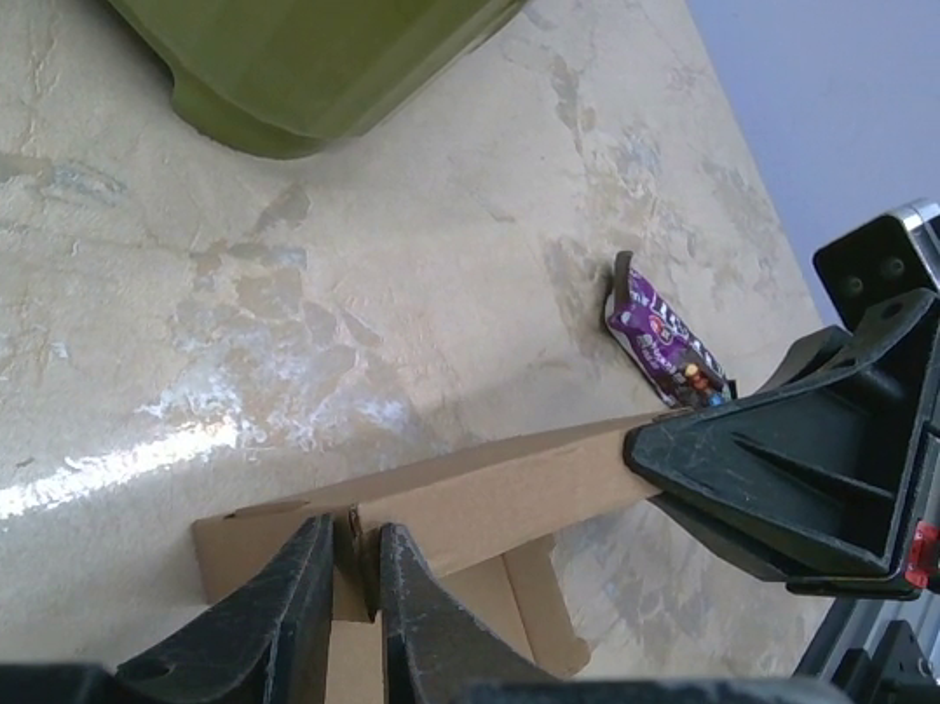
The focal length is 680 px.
**my fingertips and the small purple packet: how far apart, in centimetres? Leave out the unit.**
28.6

